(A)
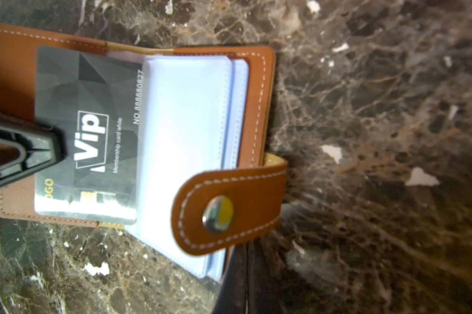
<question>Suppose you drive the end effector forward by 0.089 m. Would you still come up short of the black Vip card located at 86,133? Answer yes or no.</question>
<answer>no</answer>
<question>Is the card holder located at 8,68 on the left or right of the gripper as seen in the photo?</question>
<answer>Aligning the TCP with the card holder located at 8,68 requires a shift to the left.</answer>
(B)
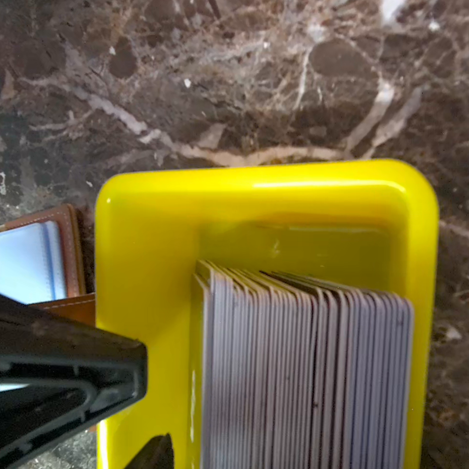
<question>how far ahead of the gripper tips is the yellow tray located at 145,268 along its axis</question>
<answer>Only counting the approach direction, the yellow tray located at 145,268 is forward of the fingertip plane by 0.036 m.</answer>
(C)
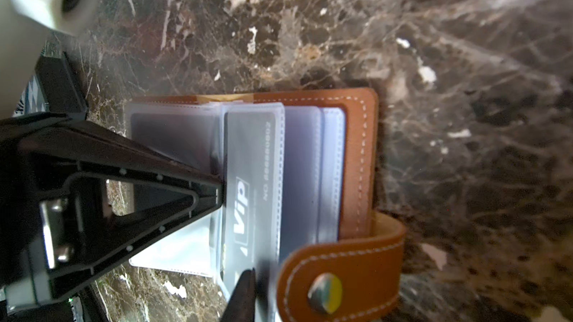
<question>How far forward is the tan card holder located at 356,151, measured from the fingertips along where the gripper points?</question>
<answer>The approach-axis offset between the TCP and the tan card holder located at 356,151 is 0.014 m.</answer>
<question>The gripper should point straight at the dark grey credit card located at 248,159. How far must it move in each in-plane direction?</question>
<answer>To aim the arm at the dark grey credit card located at 248,159, jog it 0.010 m left and 0.033 m up.</answer>
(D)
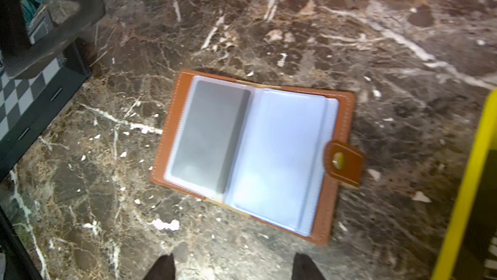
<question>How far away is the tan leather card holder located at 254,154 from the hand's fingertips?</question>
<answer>The separation between the fingertips and the tan leather card holder located at 254,154 measures 0.118 m.</answer>
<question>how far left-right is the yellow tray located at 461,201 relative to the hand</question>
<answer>In the left-right direction, the yellow tray located at 461,201 is displaced from the claw by 0.111 m right.</answer>
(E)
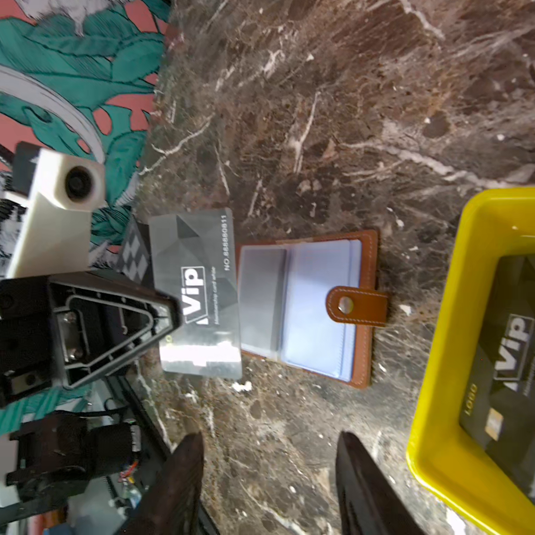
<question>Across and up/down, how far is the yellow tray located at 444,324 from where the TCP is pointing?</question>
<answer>To center the yellow tray located at 444,324 on the tool axis, the gripper moves 0.085 m right and 0.005 m up.</answer>
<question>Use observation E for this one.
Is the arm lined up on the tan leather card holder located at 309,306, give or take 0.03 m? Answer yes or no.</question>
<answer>no</answer>
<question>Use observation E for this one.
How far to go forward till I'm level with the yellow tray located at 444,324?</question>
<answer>Looking down the gripper's axis, the fingertips are behind the yellow tray located at 444,324 by 0.054 m.</answer>
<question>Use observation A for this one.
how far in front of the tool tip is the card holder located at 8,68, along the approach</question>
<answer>The forward distance from the fingertips along the gripper's axis to the card holder located at 8,68 is 0.055 m.</answer>
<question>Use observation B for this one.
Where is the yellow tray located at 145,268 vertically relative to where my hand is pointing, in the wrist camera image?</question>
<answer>The gripper's vertical error to the yellow tray located at 145,268, expressed in its own frame, is 0.039 m up.</answer>
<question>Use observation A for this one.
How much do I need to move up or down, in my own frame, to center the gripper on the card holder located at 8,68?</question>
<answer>Seen from the wrist camera, the card holder located at 8,68 sits off the gripper axis vertically, at 0.066 m up.</answer>
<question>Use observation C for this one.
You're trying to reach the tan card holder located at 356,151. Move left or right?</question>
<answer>Measured against the claw, the tan card holder located at 356,151 lies right.</answer>
